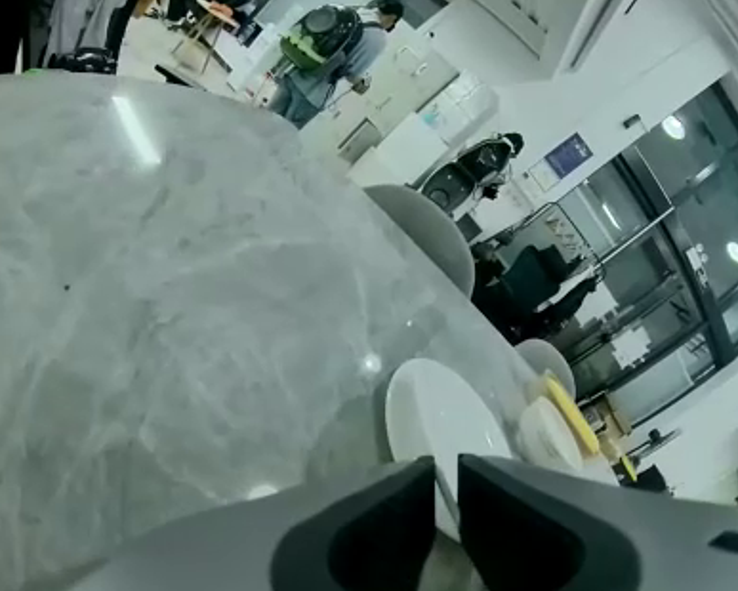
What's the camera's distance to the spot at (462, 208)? 7.1 ft
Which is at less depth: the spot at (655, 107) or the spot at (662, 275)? the spot at (655, 107)
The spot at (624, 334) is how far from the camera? 8.5 ft
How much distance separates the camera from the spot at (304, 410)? 0.5 ft
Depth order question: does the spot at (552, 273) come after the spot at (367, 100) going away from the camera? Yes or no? no
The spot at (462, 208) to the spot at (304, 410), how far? 7.5 ft
